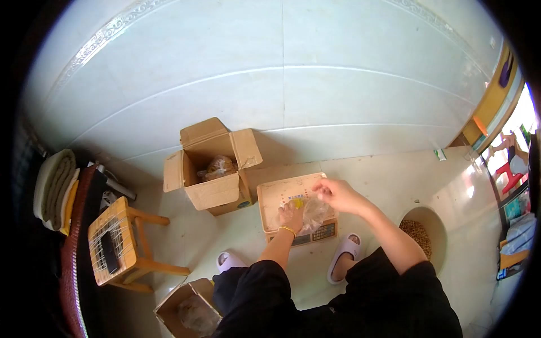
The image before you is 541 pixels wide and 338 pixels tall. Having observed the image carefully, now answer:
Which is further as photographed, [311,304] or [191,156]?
[191,156]

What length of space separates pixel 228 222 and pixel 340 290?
65.2 centimetres

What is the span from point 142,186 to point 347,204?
1.208 metres

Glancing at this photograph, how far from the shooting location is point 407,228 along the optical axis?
58.7 centimetres

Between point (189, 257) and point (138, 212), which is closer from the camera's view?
point (138, 212)

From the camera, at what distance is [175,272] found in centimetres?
59.5

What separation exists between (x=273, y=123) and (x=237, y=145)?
0.596 ft

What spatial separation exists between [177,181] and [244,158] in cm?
27.8

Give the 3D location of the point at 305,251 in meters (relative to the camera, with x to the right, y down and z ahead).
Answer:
(0.133, 0.359, 0.737)

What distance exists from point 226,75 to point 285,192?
0.539m

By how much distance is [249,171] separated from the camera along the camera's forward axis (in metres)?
0.958

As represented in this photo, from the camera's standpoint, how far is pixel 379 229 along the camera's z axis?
295mm

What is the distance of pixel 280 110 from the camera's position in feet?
2.127

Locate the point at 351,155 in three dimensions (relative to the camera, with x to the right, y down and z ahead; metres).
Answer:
(0.454, -0.111, 0.983)

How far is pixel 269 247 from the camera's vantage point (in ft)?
1.305

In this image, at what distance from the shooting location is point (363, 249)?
2.324ft

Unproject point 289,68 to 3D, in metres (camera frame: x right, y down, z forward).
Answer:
(0.045, -0.343, 0.494)

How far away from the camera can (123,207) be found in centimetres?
48.0

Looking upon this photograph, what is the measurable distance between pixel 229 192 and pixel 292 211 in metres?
0.225

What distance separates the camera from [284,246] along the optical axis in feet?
1.360

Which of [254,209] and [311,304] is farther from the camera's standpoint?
[254,209]
